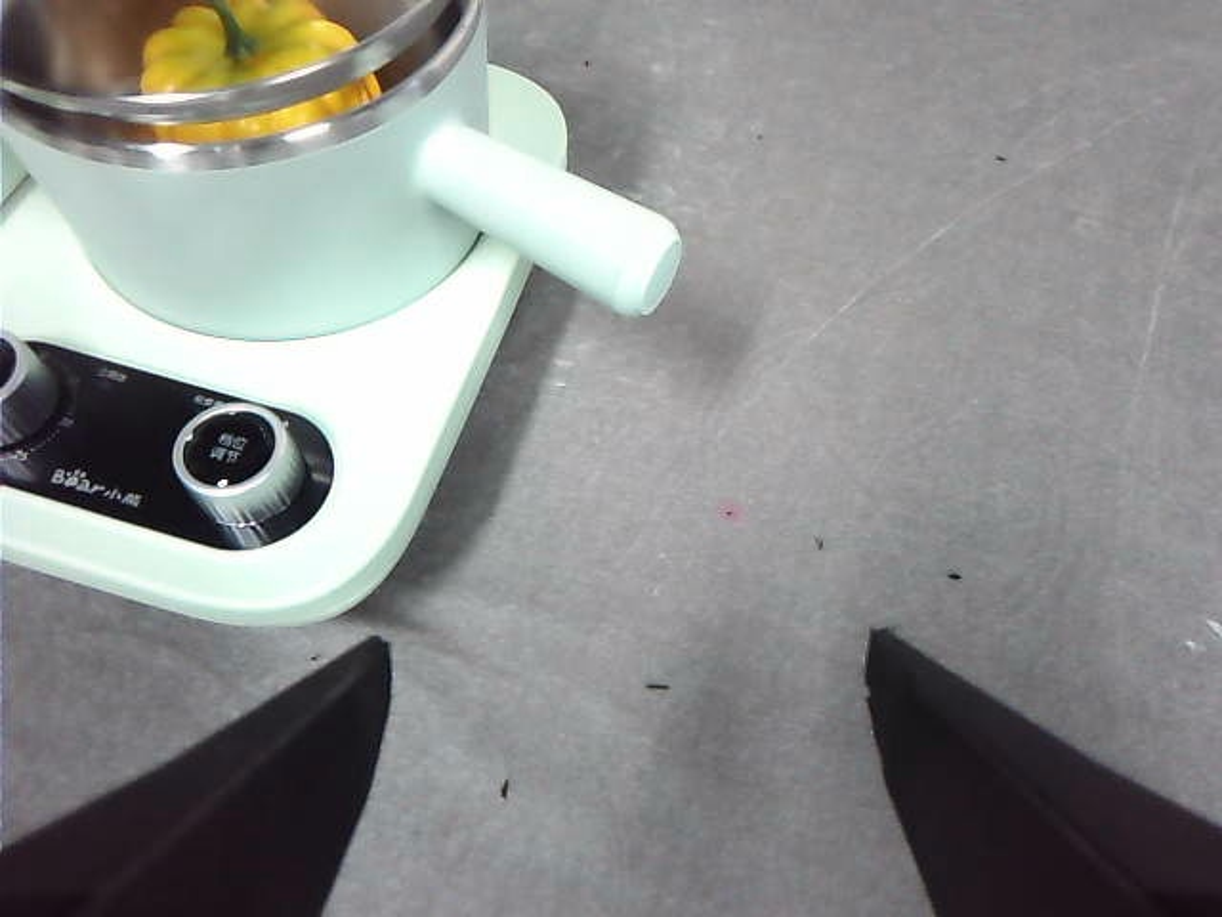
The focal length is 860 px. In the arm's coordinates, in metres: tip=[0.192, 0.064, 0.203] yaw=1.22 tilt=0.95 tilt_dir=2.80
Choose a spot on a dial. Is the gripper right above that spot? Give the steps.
Dial: at (237, 459)
Going straight down, the gripper lands at: (621, 862)
Error right in the image ≈ -0.117 m
Error up in the image ≈ 0.097 m
Image right, in the arm's axes = (cos(yaw), sin(yaw)) = (cos(1.22), sin(1.22)) = (0.344, 0.939)
Image up, in the arm's axes = (-sin(yaw), cos(yaw)) = (-0.939, 0.344)
Move = error right × image right + error up × image up = -0.117 × (0.344, 0.939) + 0.097 × (-0.939, 0.344) = (-0.131, -0.076) m
New position = tip + move = (0.192, 0.064) + (-0.131, -0.076) = (0.061, -0.012) m
Distance to move = √((-0.131)² + (-0.076)²) = 0.151 m
Lined up (within 0.02 m)? 0.151 ≥ 0.02, so no
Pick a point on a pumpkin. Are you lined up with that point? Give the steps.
Pumpkin: at (247, 54)
Going straight down, the gripper lands at: (621, 862)
Error right in the image ≈ -0.133 m
Error up in the image ≈ 0.232 m
Image right, in the arm's axes = (cos(yaw), sin(yaw)) = (cos(1.22), sin(1.22)) = (0.344, 0.939)
Image up, in the arm's axes = (-sin(yaw), cos(yaw)) = (-0.939, 0.344)
Move = error right × image right + error up × image up = -0.133 × (0.344, 0.939) + 0.232 × (-0.939, 0.344) = (-0.264, -0.045) m
New position = tip + move = (0.192, 0.064) + (-0.264, -0.045) = (-0.072, 0.019) m
Distance to move = √((-0.264)² + (-0.045)²) = 0.268 m
Lined up (within 0.02 m)? 0.268 ≥ 0.02, so no
